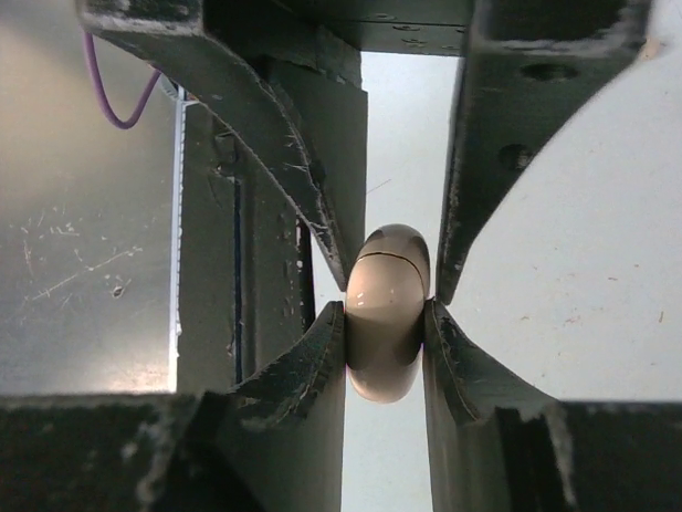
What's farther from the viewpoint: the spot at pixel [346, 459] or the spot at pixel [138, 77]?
The spot at pixel [138, 77].
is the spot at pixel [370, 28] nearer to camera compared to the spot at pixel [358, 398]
Yes.
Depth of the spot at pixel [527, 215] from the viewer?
About 33.3 cm.
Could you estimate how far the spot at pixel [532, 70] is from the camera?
About 6.4 cm.
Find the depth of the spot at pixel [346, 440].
About 34.6 cm.
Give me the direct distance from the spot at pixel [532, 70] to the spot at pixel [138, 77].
About 54.1 cm.
